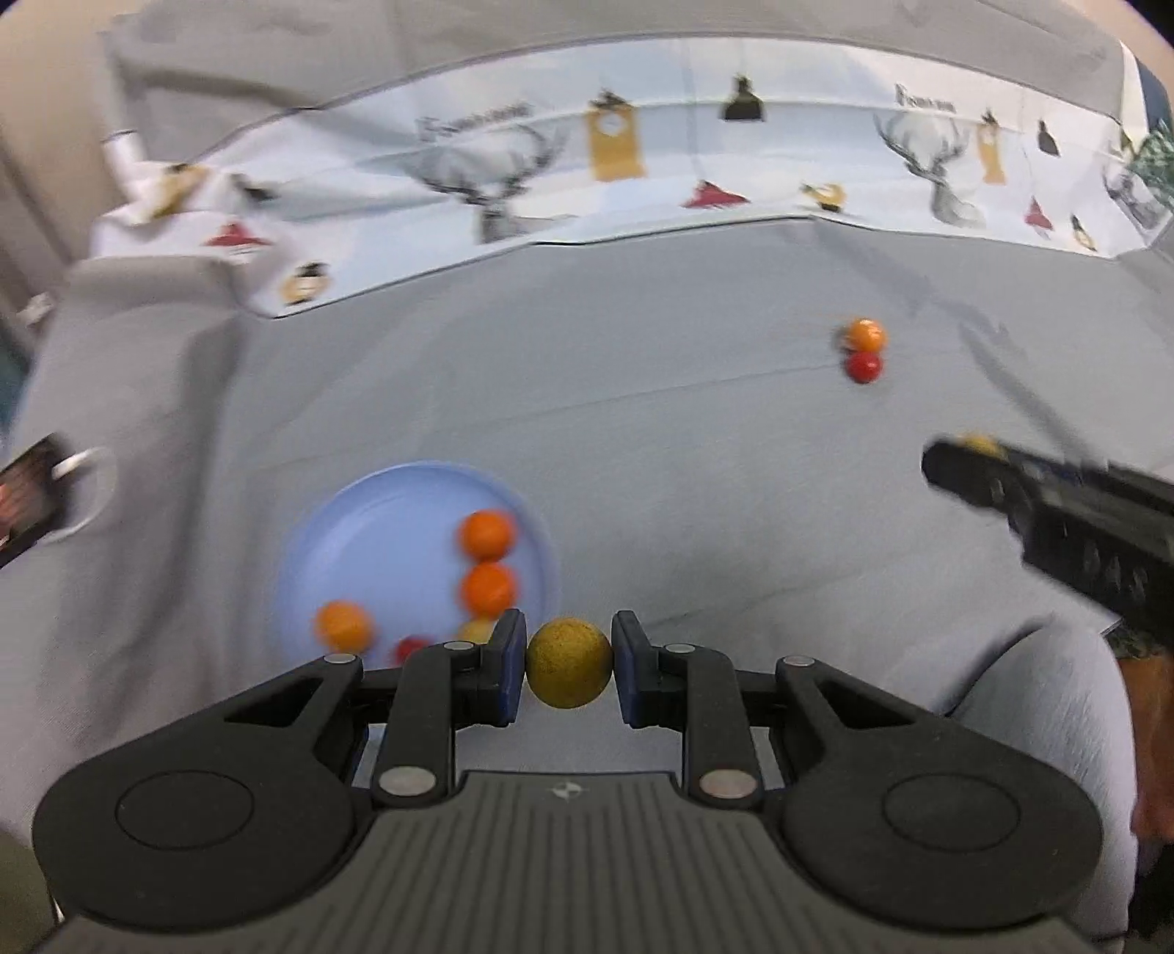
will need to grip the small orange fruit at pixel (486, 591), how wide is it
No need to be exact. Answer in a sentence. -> That'd be about 3 centimetres.
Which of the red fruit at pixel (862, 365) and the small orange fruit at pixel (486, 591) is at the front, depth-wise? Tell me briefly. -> The small orange fruit, by the look of it.
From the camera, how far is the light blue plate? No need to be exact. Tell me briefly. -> Estimated at 37 centimetres.
